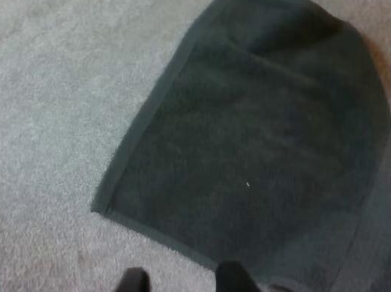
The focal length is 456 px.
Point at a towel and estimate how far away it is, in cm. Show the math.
Position in the image: (263, 135)
Edges: (157, 83), (371, 190)
Apparent size = sqrt((371 - 157)^2 + (190 - 83)^2) = 239 px
True size ≈ 18.8 cm
Depth = focal length * true size / apparent size = 456 * 18.8 / 239 = 35.9 cm
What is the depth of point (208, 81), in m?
0.38
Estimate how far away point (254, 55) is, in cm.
39.0
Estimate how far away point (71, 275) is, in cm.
32.0
